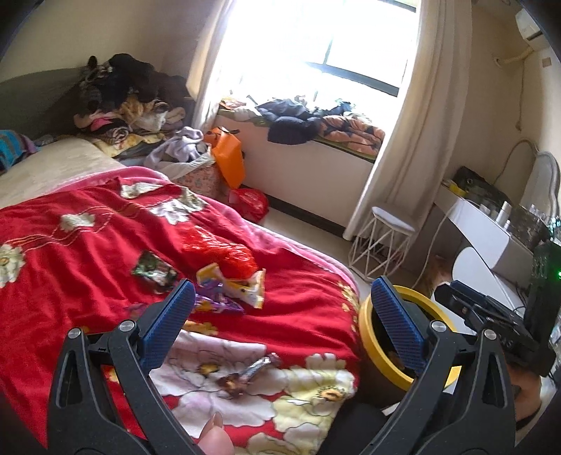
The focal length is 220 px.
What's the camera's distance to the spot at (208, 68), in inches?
56.0 in
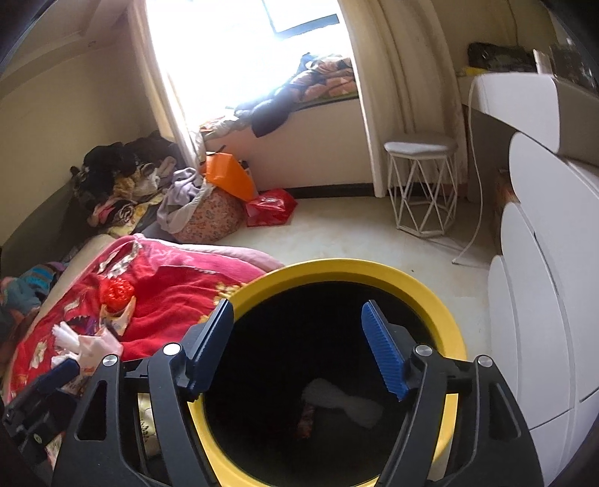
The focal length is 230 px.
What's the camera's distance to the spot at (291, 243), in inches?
52.0 in
